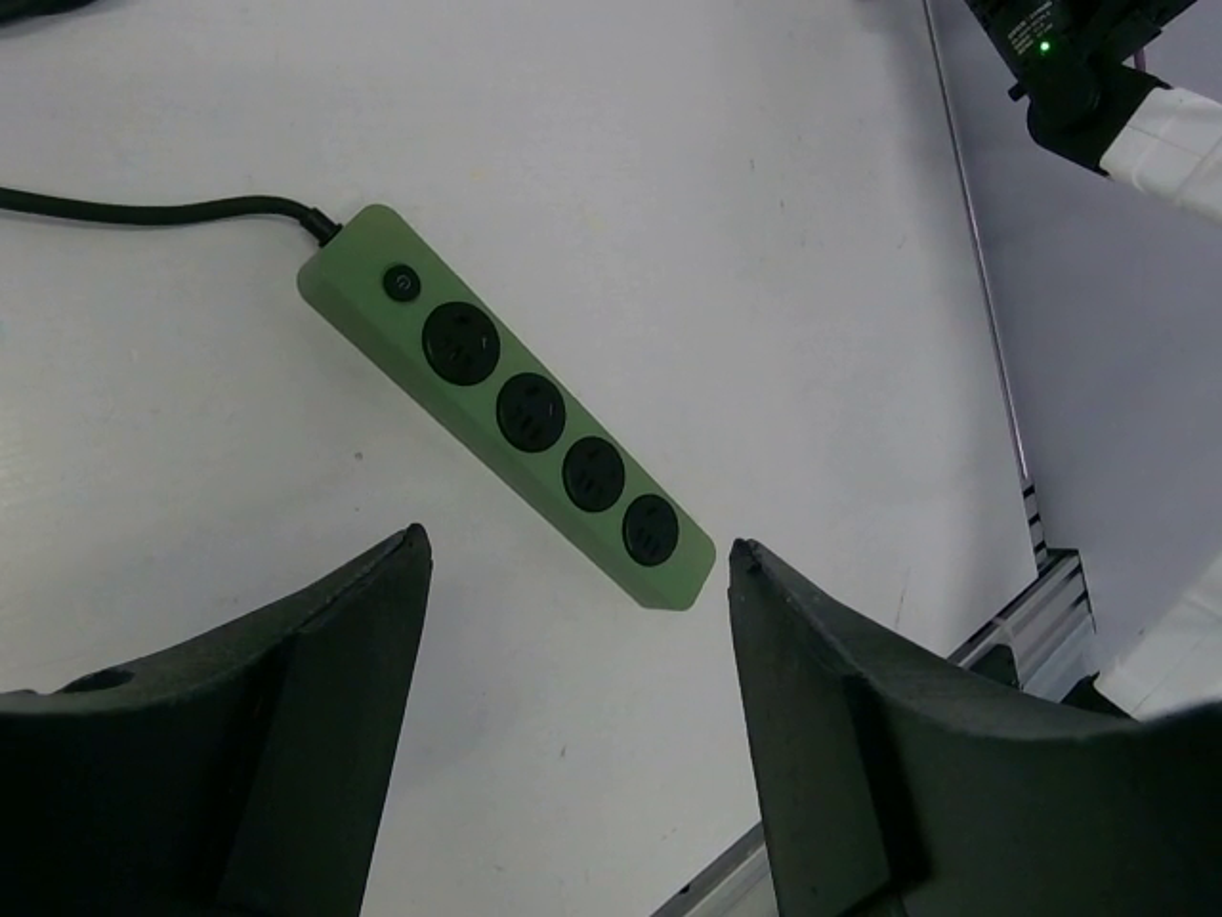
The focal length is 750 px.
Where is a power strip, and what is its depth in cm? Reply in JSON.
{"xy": [379, 285], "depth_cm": 30.6}
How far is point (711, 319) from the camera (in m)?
0.46
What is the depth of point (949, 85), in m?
0.69
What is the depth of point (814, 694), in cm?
8.9
